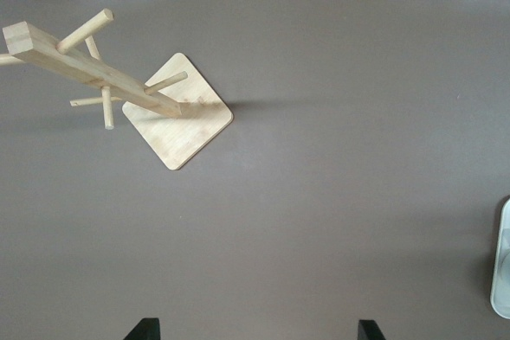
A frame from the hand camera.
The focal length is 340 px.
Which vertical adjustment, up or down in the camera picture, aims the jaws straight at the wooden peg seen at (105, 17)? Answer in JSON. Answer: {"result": "up"}
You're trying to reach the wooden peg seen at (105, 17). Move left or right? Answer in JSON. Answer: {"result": "left"}
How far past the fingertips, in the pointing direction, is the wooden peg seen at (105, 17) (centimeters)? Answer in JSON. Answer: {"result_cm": 14.5}
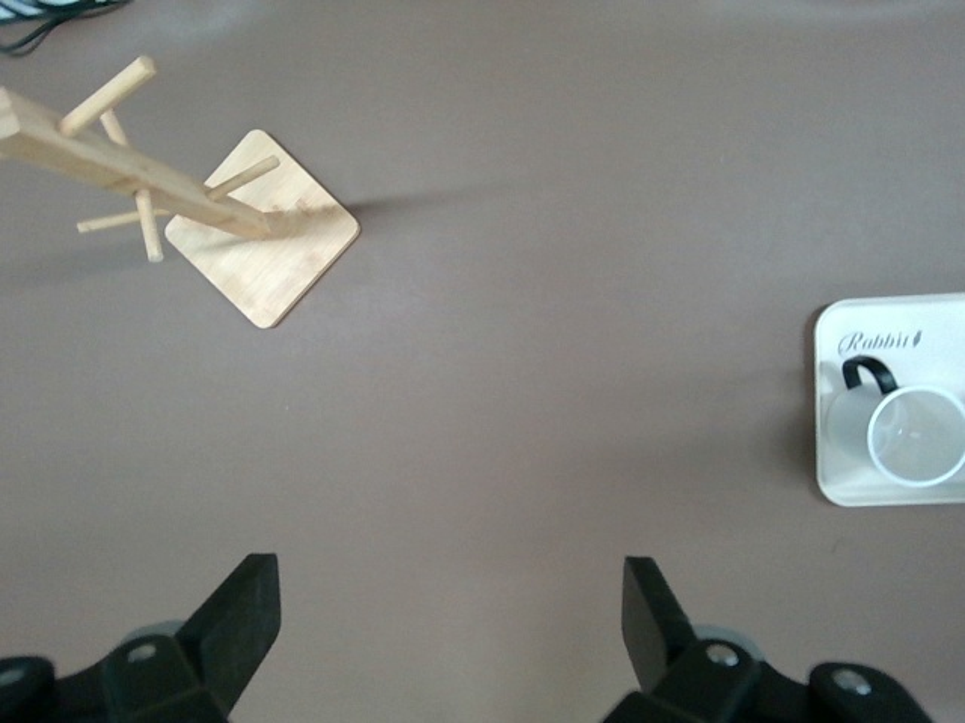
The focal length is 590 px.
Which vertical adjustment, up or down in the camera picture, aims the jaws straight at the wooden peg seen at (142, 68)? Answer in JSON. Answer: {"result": "up"}
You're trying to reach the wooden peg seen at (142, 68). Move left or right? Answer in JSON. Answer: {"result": "left"}
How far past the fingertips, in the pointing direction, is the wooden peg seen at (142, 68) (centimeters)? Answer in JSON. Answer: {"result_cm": 16.1}
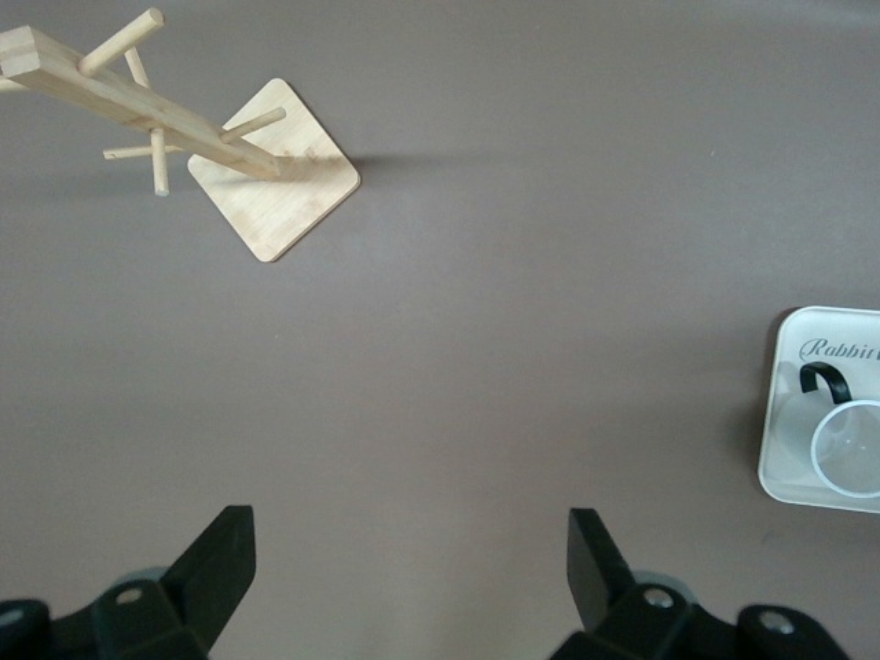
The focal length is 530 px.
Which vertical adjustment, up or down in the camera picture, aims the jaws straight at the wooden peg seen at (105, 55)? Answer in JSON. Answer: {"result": "up"}
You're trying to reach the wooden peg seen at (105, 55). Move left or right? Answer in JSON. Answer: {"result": "left"}
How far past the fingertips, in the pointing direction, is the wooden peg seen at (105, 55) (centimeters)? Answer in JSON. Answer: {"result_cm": 18.2}
